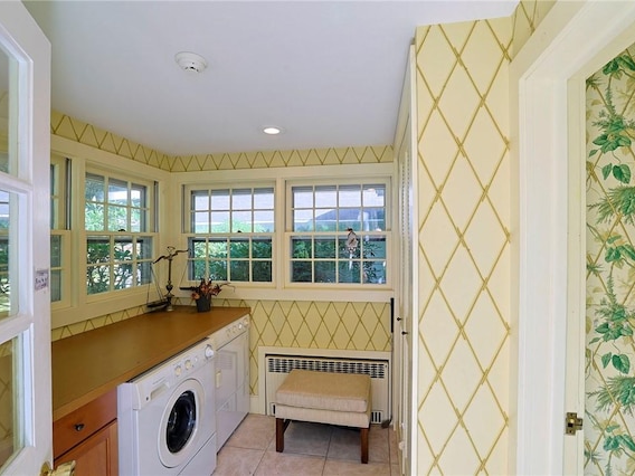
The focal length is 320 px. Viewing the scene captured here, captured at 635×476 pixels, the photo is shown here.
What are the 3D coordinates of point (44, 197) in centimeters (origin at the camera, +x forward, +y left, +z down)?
(80, 69, -10)

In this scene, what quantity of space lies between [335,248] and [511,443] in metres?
1.89

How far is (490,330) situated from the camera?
1072mm

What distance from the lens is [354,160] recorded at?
2625mm

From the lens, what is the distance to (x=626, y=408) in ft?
3.55

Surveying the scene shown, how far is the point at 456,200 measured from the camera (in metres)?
1.09

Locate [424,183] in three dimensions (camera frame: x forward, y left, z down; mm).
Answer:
(1120, -381, -194)

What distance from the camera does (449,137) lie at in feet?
3.61

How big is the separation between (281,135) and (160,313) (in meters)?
1.74

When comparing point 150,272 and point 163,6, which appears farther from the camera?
point 150,272

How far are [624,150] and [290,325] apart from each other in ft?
7.70

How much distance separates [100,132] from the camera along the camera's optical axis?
2.20 metres

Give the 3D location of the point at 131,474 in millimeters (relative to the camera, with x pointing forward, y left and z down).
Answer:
(1417, 831, 1055)

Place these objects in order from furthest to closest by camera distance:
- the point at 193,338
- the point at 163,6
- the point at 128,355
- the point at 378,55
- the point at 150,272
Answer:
the point at 150,272, the point at 193,338, the point at 128,355, the point at 378,55, the point at 163,6

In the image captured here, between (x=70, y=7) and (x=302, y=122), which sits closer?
(x=70, y=7)

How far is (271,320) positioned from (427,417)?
71.9 inches

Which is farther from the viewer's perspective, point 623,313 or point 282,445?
point 282,445

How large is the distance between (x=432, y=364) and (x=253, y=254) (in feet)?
6.78

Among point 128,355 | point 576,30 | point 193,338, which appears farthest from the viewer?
point 193,338

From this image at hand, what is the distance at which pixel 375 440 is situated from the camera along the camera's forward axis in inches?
93.0

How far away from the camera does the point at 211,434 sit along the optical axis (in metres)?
2.04

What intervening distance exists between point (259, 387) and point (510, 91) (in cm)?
274

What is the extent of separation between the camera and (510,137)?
3.43 ft
